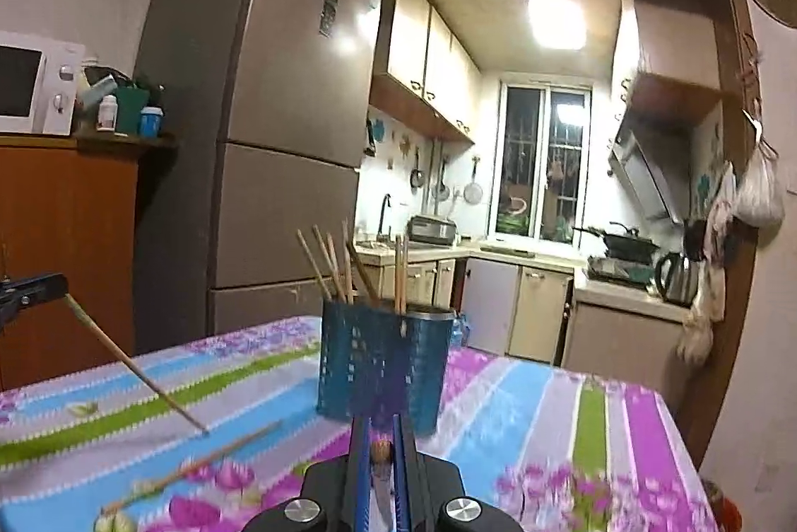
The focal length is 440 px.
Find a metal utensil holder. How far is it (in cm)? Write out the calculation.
Position in the image: (381, 359)
Opposite edges: (320, 353), (444, 373)
Apparent size = sqrt((444 - 320)^2 + (373 - 353)^2) = 126 px
Real size ≈ 14.1 cm
Depth = focal length * real size / apparent size = 440 * 14.1 / 126 = 49.2 cm
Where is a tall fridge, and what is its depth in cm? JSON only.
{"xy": [260, 49], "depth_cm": 89.6}
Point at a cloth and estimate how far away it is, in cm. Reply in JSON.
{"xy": [570, 452], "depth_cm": 44.4}
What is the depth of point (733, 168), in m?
1.017
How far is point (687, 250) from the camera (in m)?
1.173
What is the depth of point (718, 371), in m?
1.071
